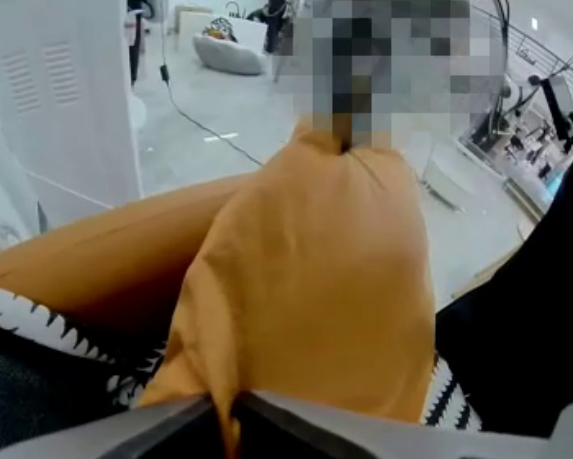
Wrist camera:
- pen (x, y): no pen in view
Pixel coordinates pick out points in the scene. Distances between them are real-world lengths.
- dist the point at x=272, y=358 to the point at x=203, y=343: 4 centimetres
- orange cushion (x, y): x=313, y=269
